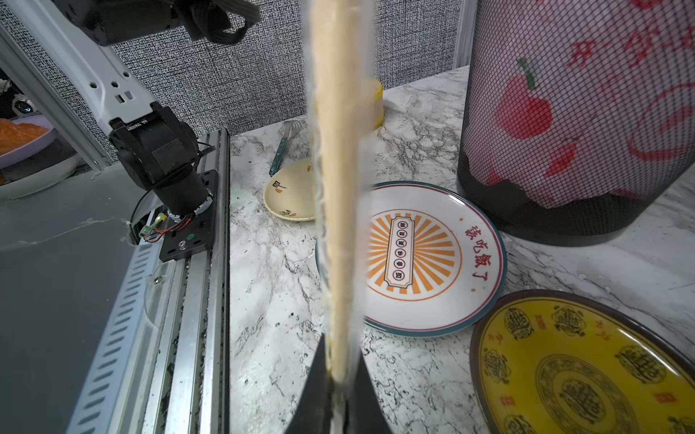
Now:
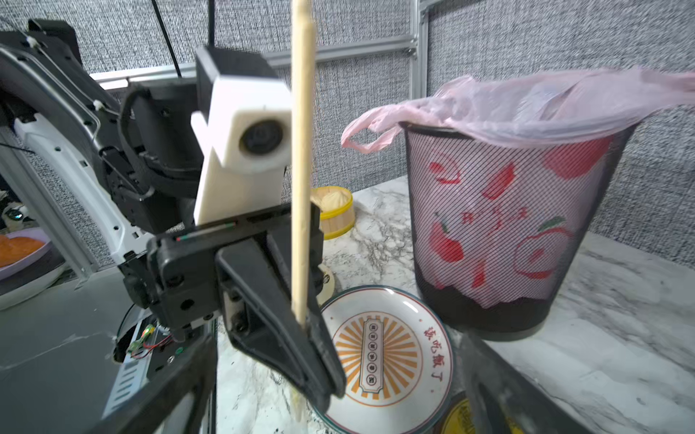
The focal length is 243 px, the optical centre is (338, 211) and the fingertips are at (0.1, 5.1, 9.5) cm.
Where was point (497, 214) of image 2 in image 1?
[640, 40]
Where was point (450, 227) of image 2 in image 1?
[541, 78]
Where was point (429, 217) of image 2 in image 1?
[506, 70]
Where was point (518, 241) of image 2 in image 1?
[659, 91]
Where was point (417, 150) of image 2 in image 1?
out of view
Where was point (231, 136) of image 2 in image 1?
out of view
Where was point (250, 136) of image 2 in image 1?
out of view
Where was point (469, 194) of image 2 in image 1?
[598, 5]
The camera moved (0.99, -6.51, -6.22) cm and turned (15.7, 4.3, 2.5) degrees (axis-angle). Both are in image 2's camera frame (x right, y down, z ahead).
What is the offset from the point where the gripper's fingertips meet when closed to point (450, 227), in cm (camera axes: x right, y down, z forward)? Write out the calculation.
Same point in image 1: (541, 78)
Lens distortion: small, but non-square pixels can throw off triangulation
Depth by eye ~ 28.5 cm
Right of the camera = (x - centre x) * depth / focal length = (450 - 338) * 28.5 / 243 = 13.1 cm
Down from the camera = (y - centre y) * depth / focal length = (227 - 211) * 28.5 / 243 = 1.9 cm
From the fingertips = (right, down, depth) - fingertips = (13.1, 1.9, 28.5) - (0.1, 5.1, 9.5) = (13.0, -3.2, 19.0) cm
Is that point where the fingertips would close? no
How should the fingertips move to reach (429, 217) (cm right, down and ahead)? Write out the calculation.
Same point in image 1: (506, 70)
Lens distortion: small, but non-square pixels can throw off triangulation
Depth by eye ~ 31.1 cm
Right of the camera = (x - centre x) * depth / focal length = (429 - 338) * 31.1 / 243 = 11.6 cm
Down from the camera = (y - centre y) * depth / focal length = (217 - 211) * 31.1 / 243 = 0.8 cm
From the fingertips = (right, down, depth) - fingertips = (11.6, 0.8, 31.1) - (0.1, 5.1, 9.5) = (11.5, -4.3, 21.6) cm
Is that point where the fingertips would close? no
